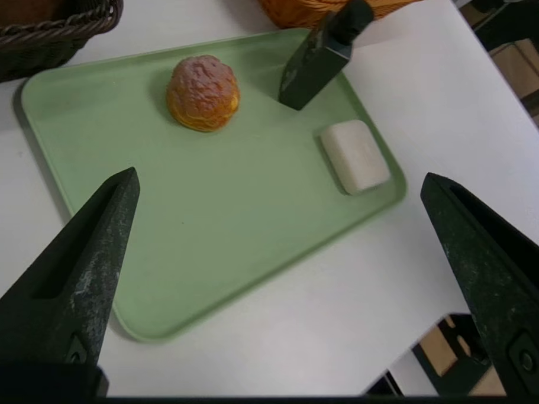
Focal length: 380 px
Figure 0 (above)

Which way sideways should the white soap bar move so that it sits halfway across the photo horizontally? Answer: left
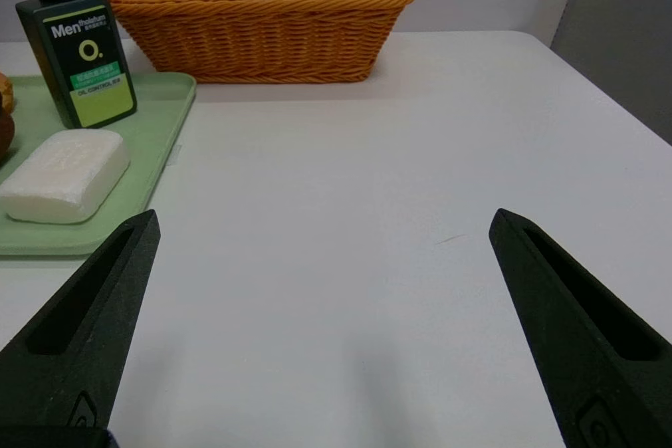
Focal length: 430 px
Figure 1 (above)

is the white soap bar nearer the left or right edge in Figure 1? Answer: left
